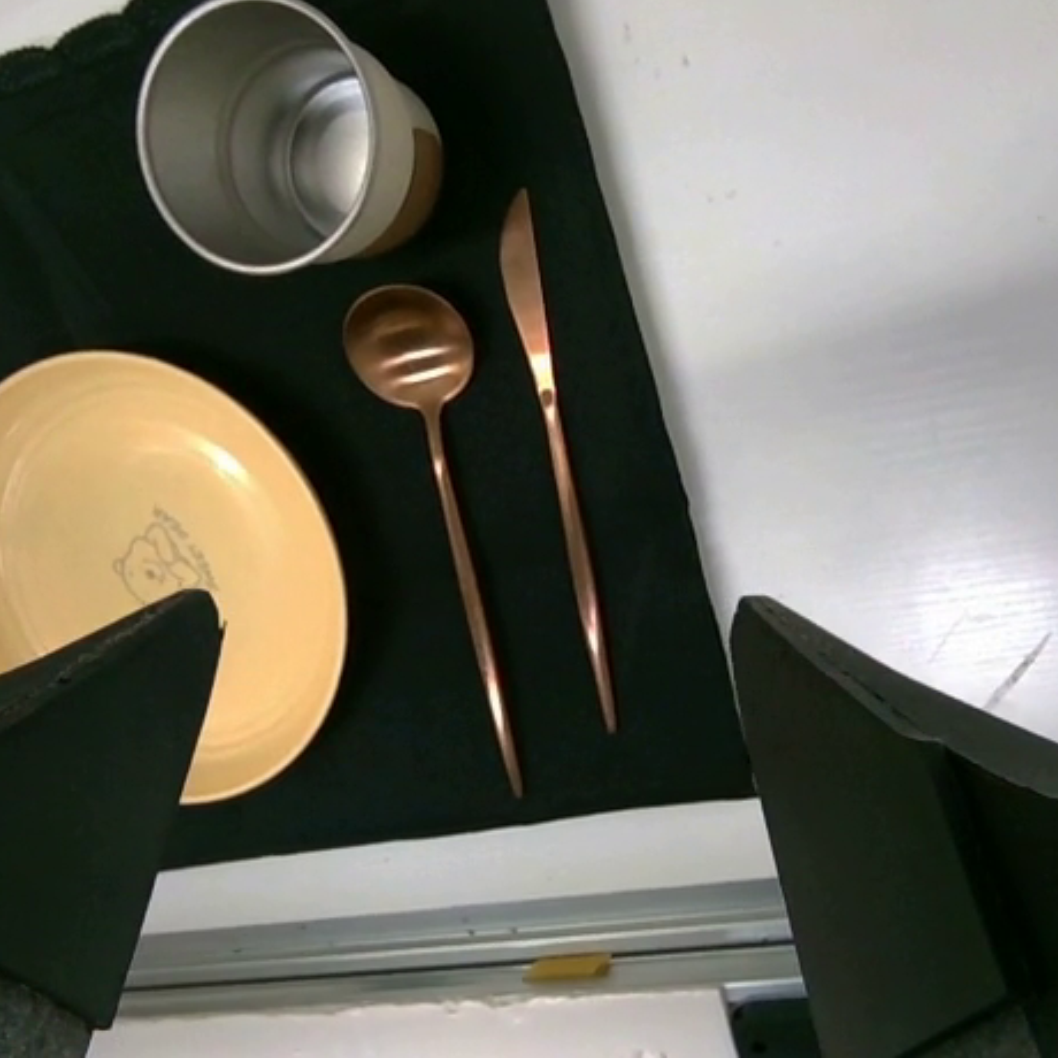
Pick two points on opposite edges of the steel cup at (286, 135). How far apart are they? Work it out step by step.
Actual size ≈ 7.8 cm
Edge pixels: (186, 244), (364, 52)
Size in the image = sqrt((364 - 186)^2 + (244 - 52)^2) = 262 px
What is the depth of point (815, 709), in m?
0.110
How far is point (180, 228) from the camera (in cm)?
27.3
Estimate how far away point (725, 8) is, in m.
0.300
